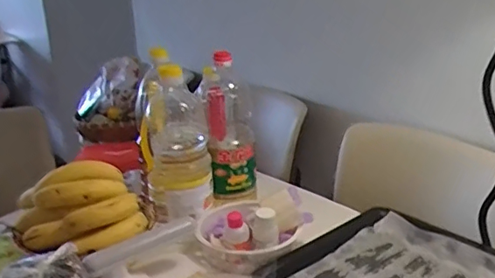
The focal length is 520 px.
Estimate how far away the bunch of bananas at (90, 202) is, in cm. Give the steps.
Edge pixels: (15, 224), (149, 224)
Real size ≈ 19.8 cm
Apparent size = 149 - 15 = 134 px
Depth = focal length × real size / apparent size = 520 × 19.8 / 134 = 76.8 cm
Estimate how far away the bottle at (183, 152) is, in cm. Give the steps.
Edge pixels: (178, 64), (181, 217)
Real size ≈ 24.9 cm
Apparent size = √((181 - 178)² + (217 - 64)²) = 153 px
Depth = focal length × real size / apparent size = 520 × 24.9 / 153 = 84.6 cm
